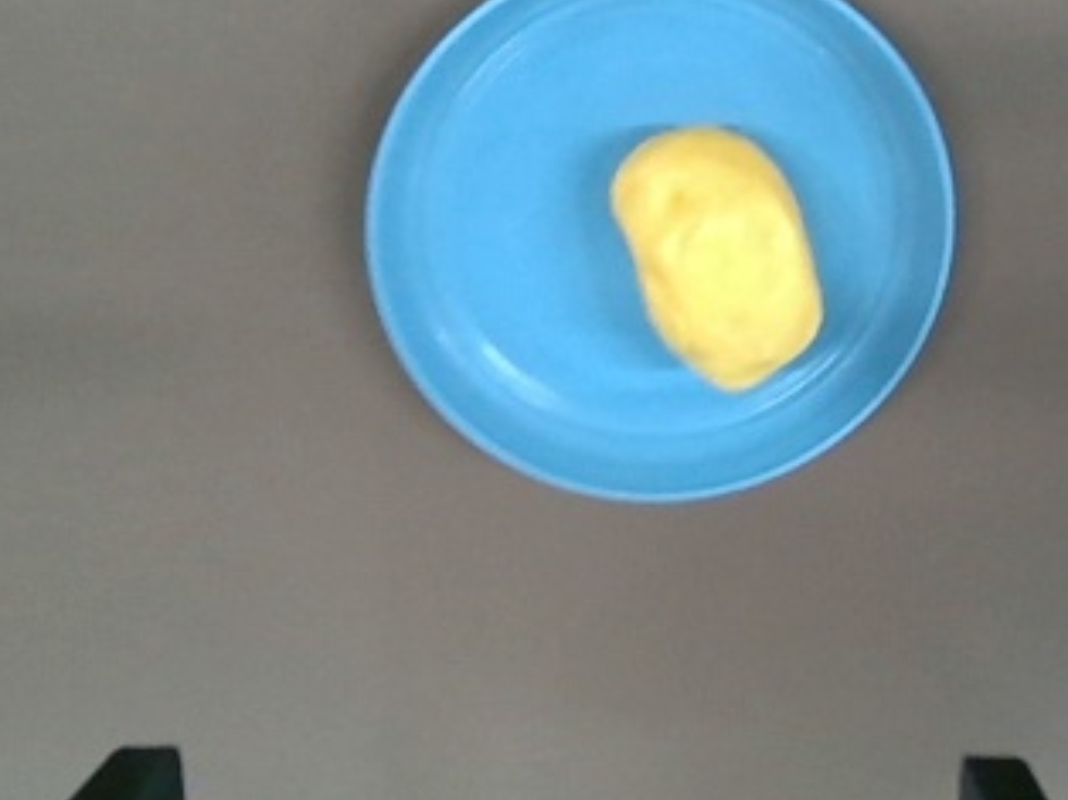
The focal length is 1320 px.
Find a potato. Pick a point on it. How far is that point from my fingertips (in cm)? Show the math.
Where the fingertips would meet: pixel (585, 784), depth ≈ 16.4 cm
Potato: pixel (705, 205), depth ≈ 41.9 cm
Forward = object depth - fingertip depth = 41.9 - 16.4 = 25.5 cm
Right of the fingertips ≈ 2.2 cm
Down from the fingertips ≈ -9.1 cm
Distance = √(forward² + right² + down²) = √(25.5² + 2.2² + (-9.1)²) = 27.2 cm
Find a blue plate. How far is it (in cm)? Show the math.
Location: (501, 267)
Edges: (369, 222), (954, 222)
Size in the image = 954 - 369 = 585 px
Actual size ≈ 19.9 cm
Distance from the camera = focal length × actual size / size in the image = 1320 × 19.9 / 585 = 44.9 cm
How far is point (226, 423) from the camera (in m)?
0.486
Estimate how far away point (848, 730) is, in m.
0.552
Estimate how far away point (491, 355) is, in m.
0.470
